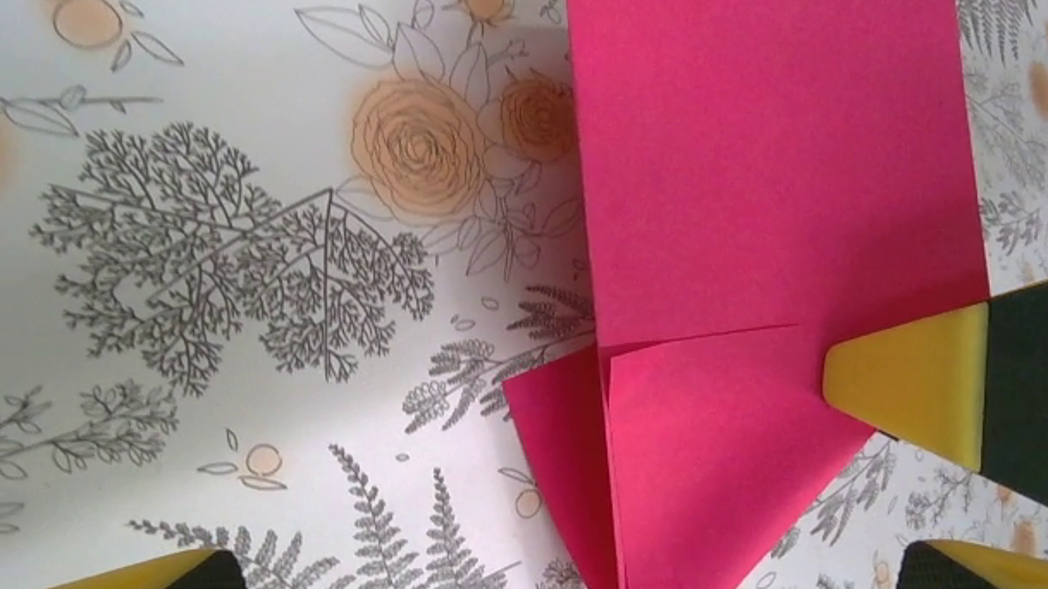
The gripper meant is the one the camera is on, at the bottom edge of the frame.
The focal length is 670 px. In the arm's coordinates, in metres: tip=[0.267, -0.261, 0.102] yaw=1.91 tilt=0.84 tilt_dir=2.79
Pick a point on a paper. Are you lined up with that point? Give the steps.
Paper: pixel (775, 114)
Spot straight below the gripper: (360, 519)
Offset right in the image ≈ 0.077 m
Offset up in the image ≈ 0.098 m
Image right, in the arm's axes = (cos(yaw), sin(yaw)) = (cos(1.91), sin(1.91)) = (-0.333, 0.943)
Image up, in the arm's axes = (-sin(yaw), cos(yaw)) = (-0.943, -0.333)
Move = offset right · image right + offset up · image up = 0.077 · (-0.333, 0.943) + 0.098 · (-0.943, -0.333) = (-0.118, 0.040) m
New position = tip + move = (0.267, -0.261) + (-0.118, 0.040) = (0.149, -0.221) m
Length of the move = √((-0.118)² + 0.040²) = 0.125 m
Lined up (within 0.02 m)? 0.125 ≥ 0.02, so no
